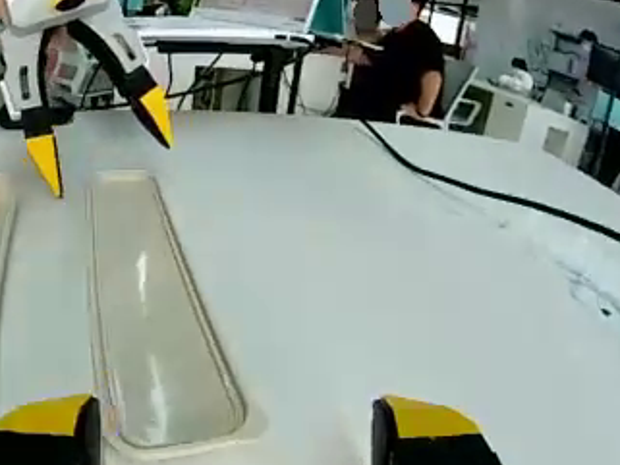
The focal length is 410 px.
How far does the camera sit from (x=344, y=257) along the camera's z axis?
264 mm

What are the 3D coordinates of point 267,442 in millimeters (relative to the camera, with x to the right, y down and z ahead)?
(-13, 78, 136)

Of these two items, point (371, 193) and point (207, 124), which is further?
point (207, 124)

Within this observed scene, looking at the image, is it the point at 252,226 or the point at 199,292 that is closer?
the point at 199,292

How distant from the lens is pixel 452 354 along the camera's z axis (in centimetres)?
20.0

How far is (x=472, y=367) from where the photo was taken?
0.19 metres

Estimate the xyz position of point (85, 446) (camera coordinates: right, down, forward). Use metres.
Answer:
(-0.050, 0.052, 0.075)

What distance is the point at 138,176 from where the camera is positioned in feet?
1.02

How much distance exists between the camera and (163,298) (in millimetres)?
193

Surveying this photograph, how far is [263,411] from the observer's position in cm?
14.9

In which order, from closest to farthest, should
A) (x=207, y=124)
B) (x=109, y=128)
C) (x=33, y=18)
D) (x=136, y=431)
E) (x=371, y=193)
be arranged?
1. (x=136, y=431)
2. (x=33, y=18)
3. (x=371, y=193)
4. (x=109, y=128)
5. (x=207, y=124)

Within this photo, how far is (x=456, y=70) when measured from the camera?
79.29 inches

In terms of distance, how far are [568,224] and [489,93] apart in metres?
3.14

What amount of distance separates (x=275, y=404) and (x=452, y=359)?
3.87 inches

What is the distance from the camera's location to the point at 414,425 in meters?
0.09

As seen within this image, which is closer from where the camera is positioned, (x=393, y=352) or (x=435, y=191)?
(x=393, y=352)

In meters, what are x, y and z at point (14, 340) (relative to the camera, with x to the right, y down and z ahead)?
(-0.127, 0.050, 0.140)

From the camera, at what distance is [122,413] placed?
0.13 metres

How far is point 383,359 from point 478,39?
6192 mm

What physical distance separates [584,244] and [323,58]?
5.911 feet

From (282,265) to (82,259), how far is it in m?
0.12

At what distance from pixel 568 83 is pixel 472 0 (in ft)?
6.34

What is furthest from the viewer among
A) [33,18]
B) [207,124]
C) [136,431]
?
[207,124]
